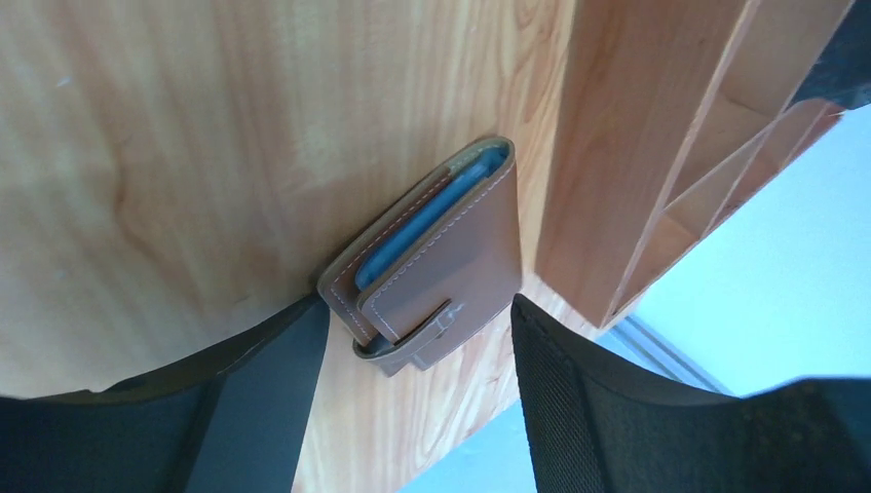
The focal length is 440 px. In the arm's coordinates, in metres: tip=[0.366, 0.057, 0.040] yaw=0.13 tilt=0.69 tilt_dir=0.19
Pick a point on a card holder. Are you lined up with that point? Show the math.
Card holder: at (449, 285)
Going straight down, the gripper lands at: (413, 302)
Error right in the picture ≈ 0.013 m
Error up in the picture ≈ 0.002 m
Picture right, in the arm's axes = (cos(yaw), sin(yaw)) = (cos(0.13), sin(0.13)) = (0.992, 0.130)
Picture up, in the arm's axes = (-sin(yaw), cos(yaw)) = (-0.130, 0.992)
Move = error right × picture right + error up × picture up = 0.013 × (0.992, 0.130) + 0.002 × (-0.130, 0.992) = (0.013, 0.004) m
Goal = tip + move = (0.366, 0.057) + (0.013, 0.004) = (0.379, 0.061) m
Length of the move = √(0.013² + 0.004²) = 0.014 m
Lined up (within 0.02 m)? 0.014 < 0.02, so yes
